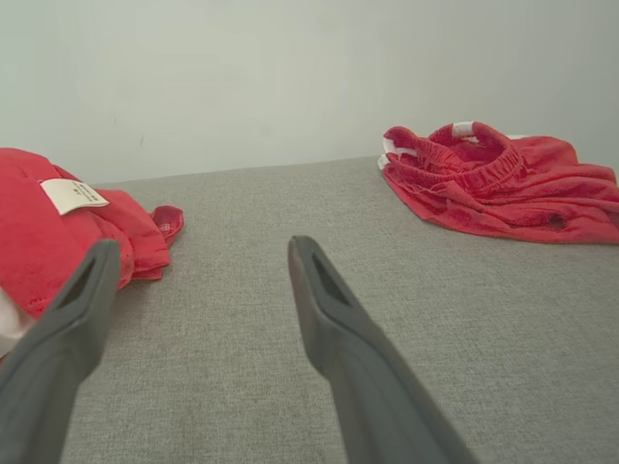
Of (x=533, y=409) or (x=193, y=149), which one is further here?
(x=193, y=149)

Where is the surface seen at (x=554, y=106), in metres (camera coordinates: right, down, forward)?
(0.346, -0.181, 0.679)

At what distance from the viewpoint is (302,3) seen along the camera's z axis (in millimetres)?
553

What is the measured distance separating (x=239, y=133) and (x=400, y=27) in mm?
256

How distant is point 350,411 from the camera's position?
0.246ft

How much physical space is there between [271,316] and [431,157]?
0.693 feet

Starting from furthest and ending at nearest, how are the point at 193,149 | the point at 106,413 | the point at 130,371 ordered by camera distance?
the point at 193,149, the point at 130,371, the point at 106,413

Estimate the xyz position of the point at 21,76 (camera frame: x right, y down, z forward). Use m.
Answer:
(-0.400, -0.222, 0.516)

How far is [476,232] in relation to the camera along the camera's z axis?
0.34 meters

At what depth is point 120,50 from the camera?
0.53m

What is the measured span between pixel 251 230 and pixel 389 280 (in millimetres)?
113

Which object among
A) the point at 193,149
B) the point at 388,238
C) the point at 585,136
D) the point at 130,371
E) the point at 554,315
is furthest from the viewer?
the point at 585,136

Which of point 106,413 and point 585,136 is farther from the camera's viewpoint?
point 585,136

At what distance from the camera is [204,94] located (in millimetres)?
578

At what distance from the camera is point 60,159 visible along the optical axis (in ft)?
1.89

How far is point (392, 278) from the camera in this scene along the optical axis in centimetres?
28.9

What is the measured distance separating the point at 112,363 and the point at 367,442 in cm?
19.3

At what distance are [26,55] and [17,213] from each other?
1.485 feet

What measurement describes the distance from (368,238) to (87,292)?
0.26 m

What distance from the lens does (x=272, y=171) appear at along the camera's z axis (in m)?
0.46

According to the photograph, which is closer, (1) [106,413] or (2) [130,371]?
(1) [106,413]

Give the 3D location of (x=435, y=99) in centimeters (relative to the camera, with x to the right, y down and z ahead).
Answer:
(17.4, -19.0, 64.2)

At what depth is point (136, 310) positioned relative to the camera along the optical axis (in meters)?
0.25
